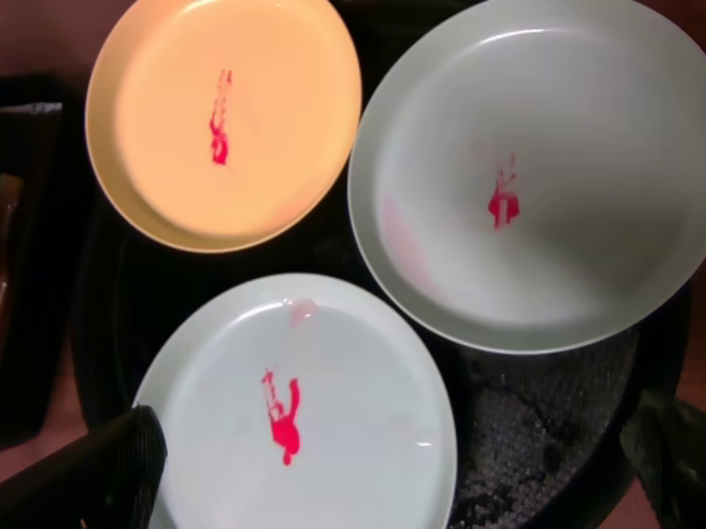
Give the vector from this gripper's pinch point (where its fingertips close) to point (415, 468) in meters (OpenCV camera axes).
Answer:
(0.026, 0.069, 0.145)

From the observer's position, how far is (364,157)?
0.27 metres

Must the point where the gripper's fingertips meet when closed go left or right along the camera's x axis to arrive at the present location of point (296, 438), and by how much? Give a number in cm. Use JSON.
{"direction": "left", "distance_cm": 3.7}

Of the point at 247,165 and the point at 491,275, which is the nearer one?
the point at 491,275

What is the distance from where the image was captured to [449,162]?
0.864 ft

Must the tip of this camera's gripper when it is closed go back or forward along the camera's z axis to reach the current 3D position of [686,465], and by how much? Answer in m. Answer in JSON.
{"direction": "back", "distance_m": 0.019}

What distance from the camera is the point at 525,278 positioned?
23.9cm

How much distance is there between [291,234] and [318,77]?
0.10 metres

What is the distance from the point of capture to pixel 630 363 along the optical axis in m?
0.23

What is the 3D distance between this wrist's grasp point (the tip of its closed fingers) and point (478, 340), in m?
0.15

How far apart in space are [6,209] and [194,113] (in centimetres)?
18.4

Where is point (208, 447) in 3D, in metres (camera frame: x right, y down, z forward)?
(-0.083, 0.105, 0.279)

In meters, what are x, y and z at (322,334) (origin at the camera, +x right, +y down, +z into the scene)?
(-0.017, 0.040, 0.275)

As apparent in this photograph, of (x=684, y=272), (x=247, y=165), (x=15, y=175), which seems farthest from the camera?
(x=15, y=175)

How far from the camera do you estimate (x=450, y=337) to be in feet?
0.77

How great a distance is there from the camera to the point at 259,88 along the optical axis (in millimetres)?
311

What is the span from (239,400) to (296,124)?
0.17 meters

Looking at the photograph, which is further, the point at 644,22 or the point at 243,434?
the point at 243,434

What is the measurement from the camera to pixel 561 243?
23.3 centimetres

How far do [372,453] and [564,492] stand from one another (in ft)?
0.32

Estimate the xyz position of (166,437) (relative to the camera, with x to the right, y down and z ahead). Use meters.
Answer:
(-0.109, 0.101, 0.287)

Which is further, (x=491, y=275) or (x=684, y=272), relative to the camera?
(x=491, y=275)

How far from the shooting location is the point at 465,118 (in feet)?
0.86

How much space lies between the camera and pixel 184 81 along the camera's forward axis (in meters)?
0.33

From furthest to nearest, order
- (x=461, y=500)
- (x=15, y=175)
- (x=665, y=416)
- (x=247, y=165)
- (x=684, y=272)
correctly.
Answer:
(x=15, y=175) → (x=247, y=165) → (x=461, y=500) → (x=684, y=272) → (x=665, y=416)

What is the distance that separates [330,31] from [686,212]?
219 millimetres

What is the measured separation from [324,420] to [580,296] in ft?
0.49
